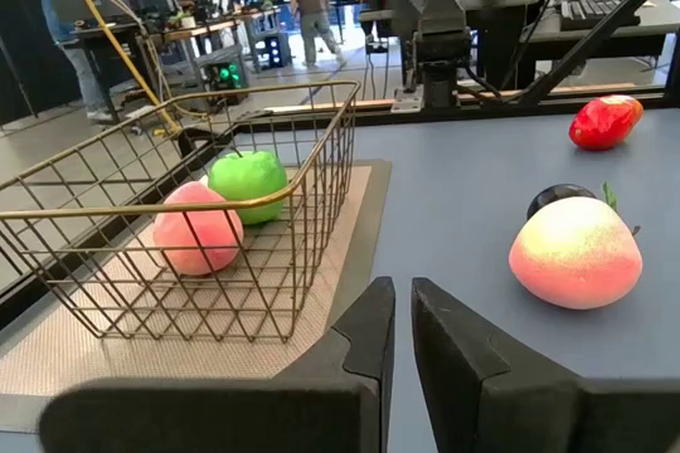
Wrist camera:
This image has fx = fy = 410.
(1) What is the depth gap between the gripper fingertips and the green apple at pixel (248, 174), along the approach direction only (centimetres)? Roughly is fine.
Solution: 31
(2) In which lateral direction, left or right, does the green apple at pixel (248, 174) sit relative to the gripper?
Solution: left
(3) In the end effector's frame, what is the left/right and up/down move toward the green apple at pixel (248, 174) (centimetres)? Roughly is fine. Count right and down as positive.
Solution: [-13, 3]
